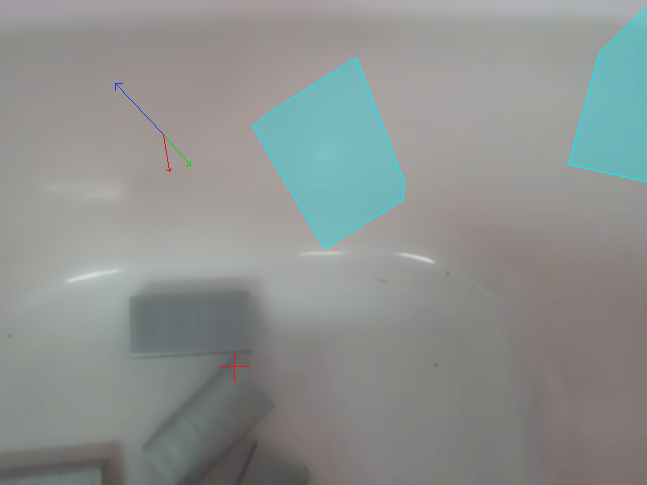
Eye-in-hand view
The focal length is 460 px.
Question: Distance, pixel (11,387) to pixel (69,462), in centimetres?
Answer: 2.0 cm.

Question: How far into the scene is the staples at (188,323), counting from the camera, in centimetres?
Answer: 9.7 cm.

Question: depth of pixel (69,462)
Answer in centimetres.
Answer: 8.7 cm.

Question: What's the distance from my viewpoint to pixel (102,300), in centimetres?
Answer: 9.5 cm.

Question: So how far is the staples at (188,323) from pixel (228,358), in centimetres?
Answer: 1.2 cm.

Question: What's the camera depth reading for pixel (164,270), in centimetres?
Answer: 9.9 cm.

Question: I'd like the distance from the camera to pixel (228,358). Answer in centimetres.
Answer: 10.0 cm.

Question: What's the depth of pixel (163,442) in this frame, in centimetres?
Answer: 9.2 cm.

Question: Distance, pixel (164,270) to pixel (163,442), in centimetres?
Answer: 3.5 cm.

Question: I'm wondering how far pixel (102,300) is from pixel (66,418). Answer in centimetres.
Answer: 2.5 cm.

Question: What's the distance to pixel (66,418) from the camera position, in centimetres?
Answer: 8.9 cm.

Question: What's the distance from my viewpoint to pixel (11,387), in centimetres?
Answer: 8.8 cm.

